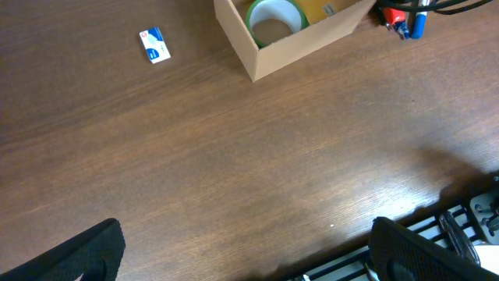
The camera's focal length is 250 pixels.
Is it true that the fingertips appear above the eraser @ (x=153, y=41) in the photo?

No.

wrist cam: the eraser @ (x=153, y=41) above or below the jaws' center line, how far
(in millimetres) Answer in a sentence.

Aligning the fingers with the eraser @ (x=153, y=41), as seen in the wrist camera, takes a vertical move of 38 millimetres up.

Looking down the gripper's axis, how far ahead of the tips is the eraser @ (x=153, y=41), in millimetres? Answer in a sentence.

The eraser @ (x=153, y=41) lies ahead of the gripper tips, along the gripper axis, by 356 millimetres.

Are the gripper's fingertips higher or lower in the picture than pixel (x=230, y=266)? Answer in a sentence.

In the picture, the gripper's fingertips appear higher than pixel (x=230, y=266).

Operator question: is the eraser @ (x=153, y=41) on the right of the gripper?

No.

